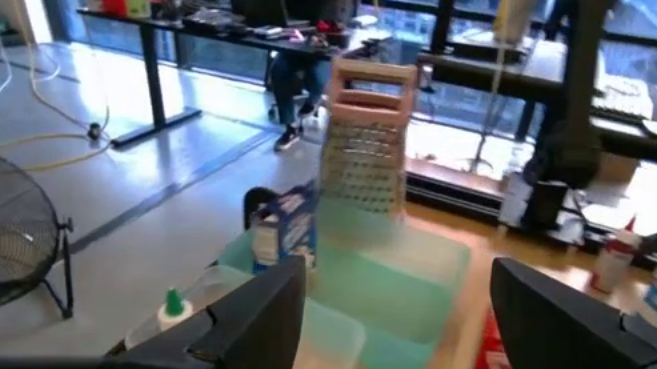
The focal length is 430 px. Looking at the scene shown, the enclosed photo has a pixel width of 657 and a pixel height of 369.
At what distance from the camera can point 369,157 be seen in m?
0.593

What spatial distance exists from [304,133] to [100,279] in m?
1.830

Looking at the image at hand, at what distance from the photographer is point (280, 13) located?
2277 millimetres

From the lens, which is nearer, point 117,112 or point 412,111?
point 412,111

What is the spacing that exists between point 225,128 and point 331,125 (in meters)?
2.765

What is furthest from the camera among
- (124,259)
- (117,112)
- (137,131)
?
(117,112)

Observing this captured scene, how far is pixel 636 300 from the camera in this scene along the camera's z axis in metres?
0.550

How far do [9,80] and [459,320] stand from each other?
434.3 cm

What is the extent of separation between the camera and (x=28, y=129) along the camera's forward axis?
293.5cm

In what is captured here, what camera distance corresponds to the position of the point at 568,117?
22.99 inches

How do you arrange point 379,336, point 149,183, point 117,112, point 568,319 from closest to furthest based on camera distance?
point 568,319 → point 379,336 → point 149,183 → point 117,112

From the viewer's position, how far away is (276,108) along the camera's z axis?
132.20 inches

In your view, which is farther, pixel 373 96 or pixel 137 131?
pixel 137 131

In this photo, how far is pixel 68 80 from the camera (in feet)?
12.511

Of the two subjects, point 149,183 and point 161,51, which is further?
point 161,51

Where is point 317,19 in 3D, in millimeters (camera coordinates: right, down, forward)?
(-53, -886, 2356)

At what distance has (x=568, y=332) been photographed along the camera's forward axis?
0.069 meters

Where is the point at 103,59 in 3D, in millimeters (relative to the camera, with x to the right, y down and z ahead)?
(-2175, -1212, 4358)

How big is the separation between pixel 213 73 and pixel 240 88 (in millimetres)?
357

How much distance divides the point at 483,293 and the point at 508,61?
745 mm

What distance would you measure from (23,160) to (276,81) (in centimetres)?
155.8

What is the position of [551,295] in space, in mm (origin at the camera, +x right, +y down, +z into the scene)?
(42, 21, 78)

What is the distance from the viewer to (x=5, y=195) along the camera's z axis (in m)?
1.461
